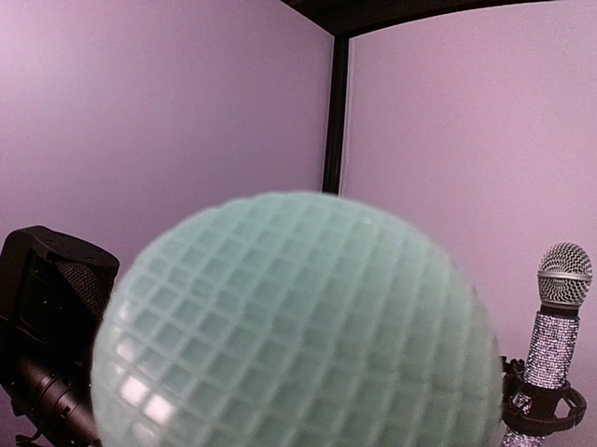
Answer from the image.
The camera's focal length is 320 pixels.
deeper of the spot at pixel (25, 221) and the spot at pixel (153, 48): the spot at pixel (153, 48)
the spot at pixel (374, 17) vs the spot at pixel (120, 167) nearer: the spot at pixel (120, 167)
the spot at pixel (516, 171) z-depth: 474 millimetres
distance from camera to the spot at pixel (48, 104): 342 millimetres
